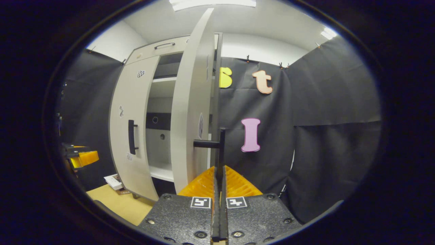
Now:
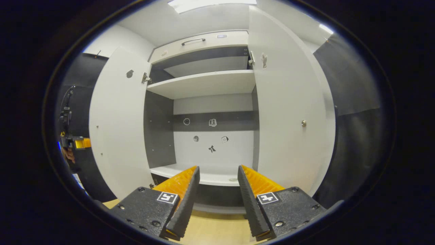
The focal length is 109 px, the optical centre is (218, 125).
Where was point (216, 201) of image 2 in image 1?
hidden
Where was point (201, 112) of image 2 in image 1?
[168, 112]
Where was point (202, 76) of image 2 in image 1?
[162, 81]
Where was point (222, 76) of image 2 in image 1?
hidden
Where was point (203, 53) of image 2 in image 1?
[170, 58]
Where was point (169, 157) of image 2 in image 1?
hidden
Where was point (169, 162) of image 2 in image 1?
hidden
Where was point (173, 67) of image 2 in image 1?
hidden
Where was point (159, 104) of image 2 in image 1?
hidden
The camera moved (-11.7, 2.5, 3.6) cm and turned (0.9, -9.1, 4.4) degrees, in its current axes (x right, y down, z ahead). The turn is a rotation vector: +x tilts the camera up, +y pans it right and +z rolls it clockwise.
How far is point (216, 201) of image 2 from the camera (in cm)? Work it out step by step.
Match in image 1: hidden, so can't triangulate
Depth by eye ≈ 44.7 cm
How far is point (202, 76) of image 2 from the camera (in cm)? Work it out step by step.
Match in image 1: (162, 81)
Lens distortion: too large to triangulate
Depth by eye ≈ 35.1 cm
